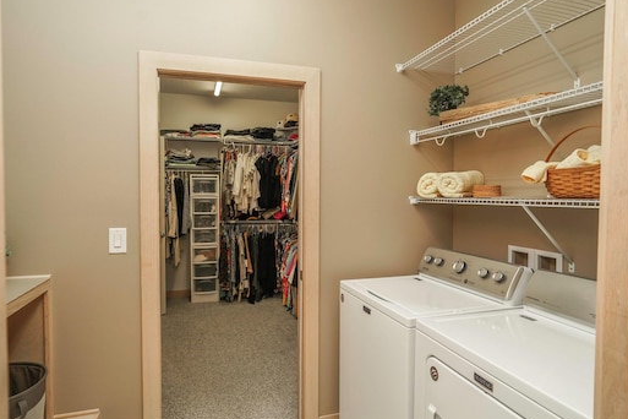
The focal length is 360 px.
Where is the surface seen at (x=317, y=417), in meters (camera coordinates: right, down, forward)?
(0.02, 1.20, 2.10)

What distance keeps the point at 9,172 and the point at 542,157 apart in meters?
2.49

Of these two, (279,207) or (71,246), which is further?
(279,207)

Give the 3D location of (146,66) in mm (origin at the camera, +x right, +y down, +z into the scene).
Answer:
(-823, -699, 1732)

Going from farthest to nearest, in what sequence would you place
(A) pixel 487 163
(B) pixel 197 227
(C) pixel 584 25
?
(B) pixel 197 227, (A) pixel 487 163, (C) pixel 584 25

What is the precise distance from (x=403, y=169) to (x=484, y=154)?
457 millimetres

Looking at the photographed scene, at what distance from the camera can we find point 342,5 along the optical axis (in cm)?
206

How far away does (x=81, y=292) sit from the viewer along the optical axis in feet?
5.60

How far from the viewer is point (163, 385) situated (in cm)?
258

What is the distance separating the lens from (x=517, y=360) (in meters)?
1.07

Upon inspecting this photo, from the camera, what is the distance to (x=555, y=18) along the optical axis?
1705 millimetres

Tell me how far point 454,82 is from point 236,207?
307 cm

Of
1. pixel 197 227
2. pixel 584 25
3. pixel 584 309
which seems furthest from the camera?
pixel 197 227

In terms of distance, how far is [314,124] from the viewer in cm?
200

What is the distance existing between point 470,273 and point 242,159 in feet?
11.0

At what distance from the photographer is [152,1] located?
1744 millimetres

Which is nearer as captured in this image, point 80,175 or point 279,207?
point 80,175

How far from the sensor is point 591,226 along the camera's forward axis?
1533 millimetres

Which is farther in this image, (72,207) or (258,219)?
(258,219)

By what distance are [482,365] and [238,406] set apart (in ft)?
5.92

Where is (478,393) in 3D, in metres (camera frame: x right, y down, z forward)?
(0.49, 0.55, 1.09)

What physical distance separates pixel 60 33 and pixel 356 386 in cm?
220

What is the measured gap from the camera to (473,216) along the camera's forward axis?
221 centimetres
